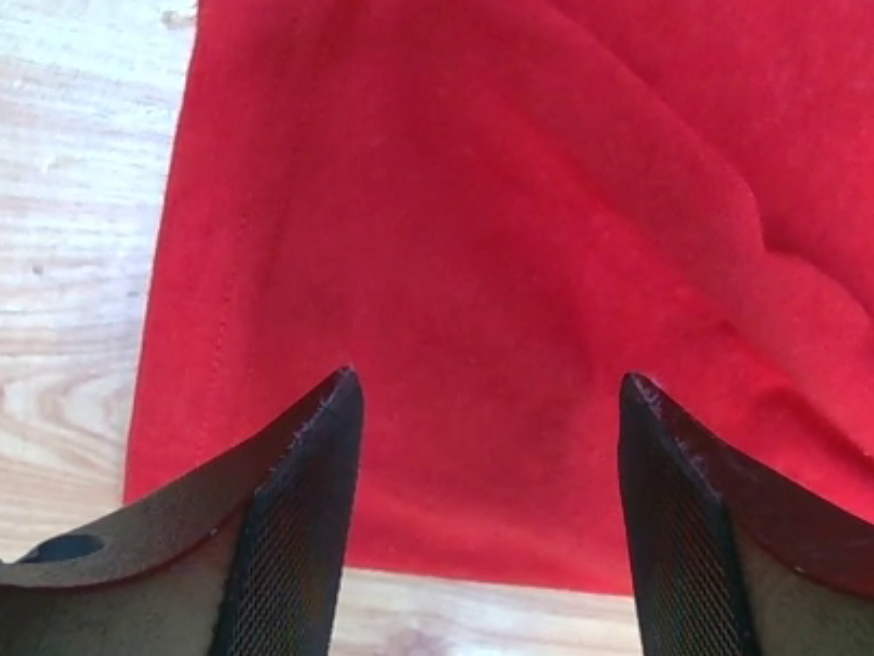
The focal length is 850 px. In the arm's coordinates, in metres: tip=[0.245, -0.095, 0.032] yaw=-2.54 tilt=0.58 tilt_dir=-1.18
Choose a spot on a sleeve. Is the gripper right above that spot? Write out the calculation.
Sleeve: at (437, 240)
Going straight down, the gripper lands at: (475, 365)
Gap right in the image ≈ -0.007 m
Gap up in the image ≈ 0.025 m
Image right, in the arm's axes = (cos(yaw), sin(yaw)) = (cos(-2.54), sin(-2.54)) = (-0.824, -0.566)
Image up, in the arm's axes = (-sin(yaw), cos(yaw)) = (0.566, -0.824)
Move = gap right * image right + gap up * image up = -0.007 * (-0.824, -0.566) + 0.025 * (0.566, -0.824) = (0.020, -0.017) m
Goal = tip + move = (0.245, -0.095) + (0.020, -0.017) = (0.265, -0.112) m
Length of the move = sqrt(0.020^2 + (-0.017)^2) = 0.026 m
Lined up (within 0.02 m)? 0.026 >= 0.02, so no
